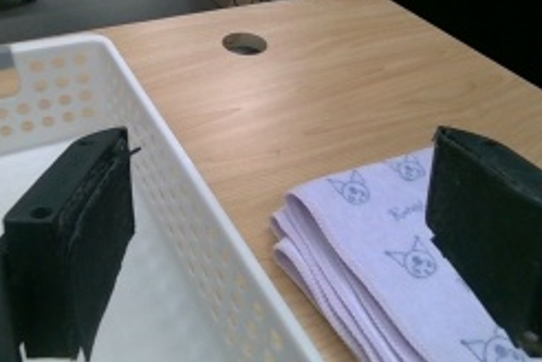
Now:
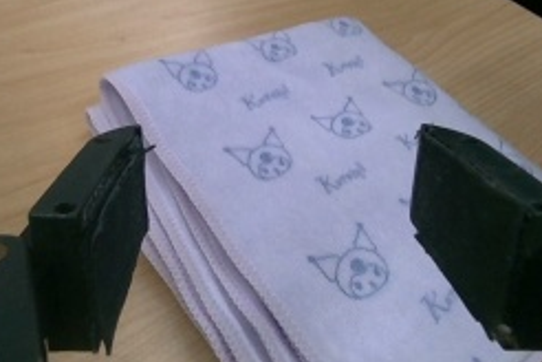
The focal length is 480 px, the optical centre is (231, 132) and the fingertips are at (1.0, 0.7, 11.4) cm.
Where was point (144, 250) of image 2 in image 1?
[335, 327]
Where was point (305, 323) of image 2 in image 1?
out of view
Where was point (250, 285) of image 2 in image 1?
[422, 359]
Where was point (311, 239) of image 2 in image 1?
[462, 327]
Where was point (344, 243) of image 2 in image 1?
[488, 332]
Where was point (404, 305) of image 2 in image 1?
out of view
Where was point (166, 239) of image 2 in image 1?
[353, 320]
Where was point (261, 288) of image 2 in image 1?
out of view
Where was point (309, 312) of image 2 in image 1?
out of view
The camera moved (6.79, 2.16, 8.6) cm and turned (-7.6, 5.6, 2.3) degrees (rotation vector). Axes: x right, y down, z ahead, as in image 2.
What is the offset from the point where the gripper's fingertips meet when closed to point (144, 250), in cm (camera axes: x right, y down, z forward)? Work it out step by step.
Same point in image 1: (335, 327)
Lens distortion: small
Corrected for the turn = (335, 327) rotated by (7.6, -5.6, -2.3) degrees = (289, 251)
Shift in x = 289 - 144 = 145 px
Pixels from centre = 289 - 231 = 58 px
Depth = (focal length * move right - pixels from centre * move ahead) / shift = (480 * 6.79 - 58 * 8.6) / 145 = (3259.2 - 498.8) / 145 = 2760.4 / 145 = 19.0 cm
Right of the camera = (x - centre x) * depth / focal length = (144 - 231) * 19.0 / 480 = -3.4 cm
Down from the camera = (y - centre y) * depth / focal length = (250 - 132) * 19.0 / 480 = 4.7 cm
Offset = (right, down, depth) - fingertips = (-3.4, 4.7, 19.0) - (1.0, 0.7, 11.4) = (-4.4, 4.0, 7.6) cm
Is that point where the fingertips would close? no
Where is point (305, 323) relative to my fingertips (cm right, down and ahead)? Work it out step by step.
Same point in image 1: out of view, so can't triangulate
Depth ~ 16.3 cm
Right of the camera = (x - centre x) * depth / focal length = (305 - 231) * 16.3 / 480 = 2.5 cm
Down from the camera = (y - centre y) * depth / focal length = (323 - 132) * 16.3 / 480 = 6.5 cm
Offset = (right, down, depth) - fingertips = (2.5, 6.5, 16.3) - (1.0, 0.7, 11.4) = (1.5, 5.8, 4.9) cm
Is that point where the fingertips would close? no
